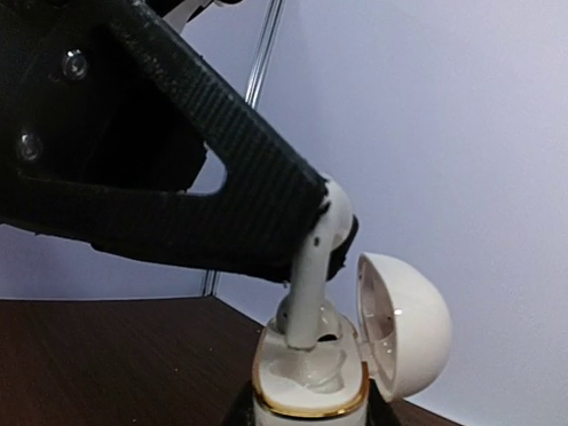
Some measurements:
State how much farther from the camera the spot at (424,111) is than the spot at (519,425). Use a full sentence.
Along the depth axis, the spot at (424,111) lies beyond the spot at (519,425) by 17.9 cm.
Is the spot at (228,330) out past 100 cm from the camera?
No
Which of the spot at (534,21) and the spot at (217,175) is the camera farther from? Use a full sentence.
In this photo, of the spot at (534,21) and the spot at (217,175), the more distant one is the spot at (217,175).
